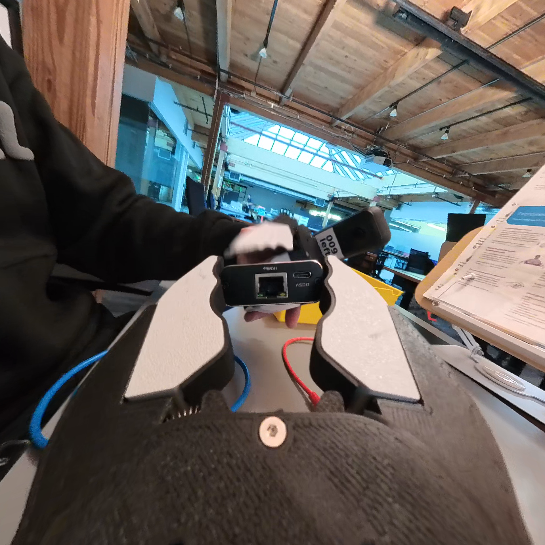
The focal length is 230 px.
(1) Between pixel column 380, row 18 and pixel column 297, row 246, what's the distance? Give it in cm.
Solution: about 409.5 cm
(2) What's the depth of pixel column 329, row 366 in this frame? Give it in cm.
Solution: about 6.9 cm
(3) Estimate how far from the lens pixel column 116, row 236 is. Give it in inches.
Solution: about 13.0 in
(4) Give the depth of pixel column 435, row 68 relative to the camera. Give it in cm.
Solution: about 322.6 cm
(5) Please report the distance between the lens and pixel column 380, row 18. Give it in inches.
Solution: about 107.4 in
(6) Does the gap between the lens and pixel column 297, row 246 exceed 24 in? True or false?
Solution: false
